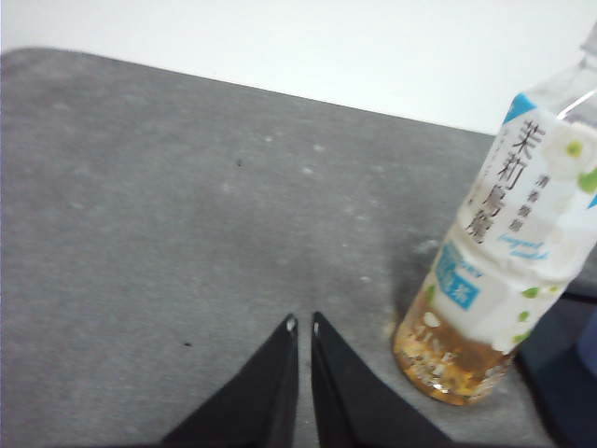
whats the distance to the jasmine bottle at (509, 270) from the gripper fingers
No need to be exact. Answer: The Euclidean distance from the gripper fingertips to the jasmine bottle at (509, 270) is 0.12 metres.
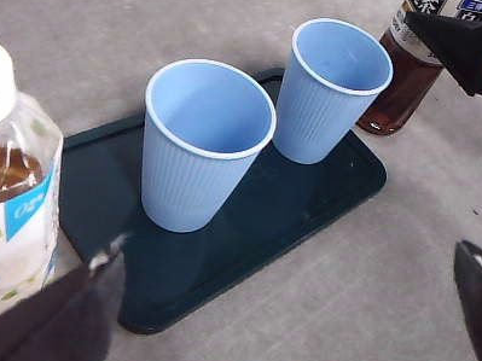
whats the distance to the dark tray at (256, 223) from the gripper fingers
No need to be exact. Answer: The Euclidean distance from the gripper fingertips to the dark tray at (256, 223) is 0.31 metres.
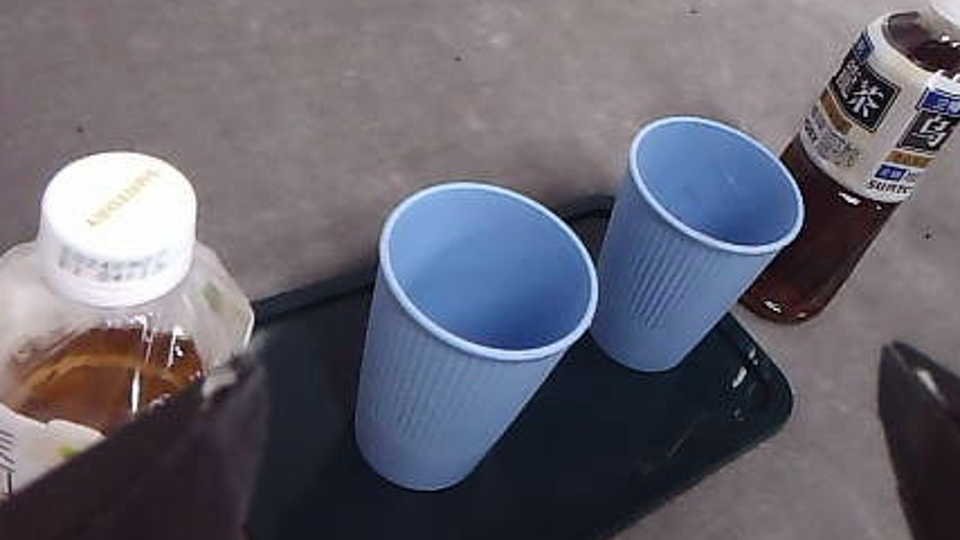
whats the distance to the pale bottle at (100, 325) from the gripper fingers
No need to be exact. Answer: The Euclidean distance from the gripper fingertips to the pale bottle at (100, 325) is 0.14 metres.
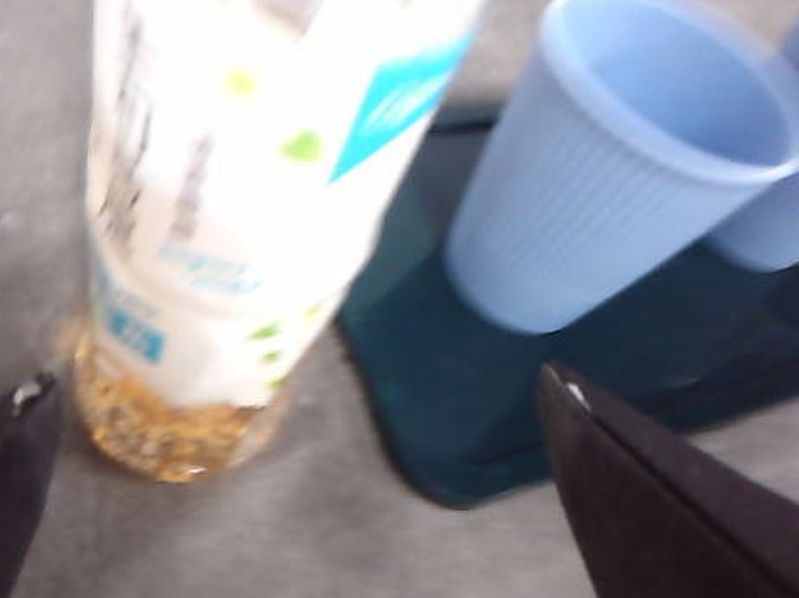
whats the distance to the jasmine tea bottle at (241, 134) from the gripper fingers
No need to be exact. Answer: The Euclidean distance from the gripper fingertips to the jasmine tea bottle at (241, 134) is 0.04 metres.
